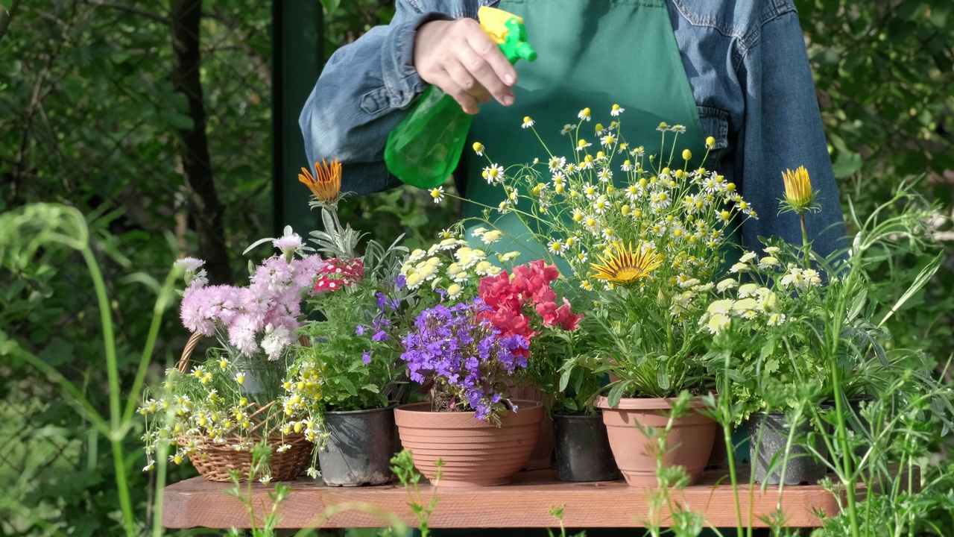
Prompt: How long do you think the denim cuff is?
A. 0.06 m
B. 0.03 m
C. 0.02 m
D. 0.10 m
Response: D

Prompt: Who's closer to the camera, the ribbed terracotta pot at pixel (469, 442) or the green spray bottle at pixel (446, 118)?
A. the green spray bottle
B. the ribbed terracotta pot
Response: B

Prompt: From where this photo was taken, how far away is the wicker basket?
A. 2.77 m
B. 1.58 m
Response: B

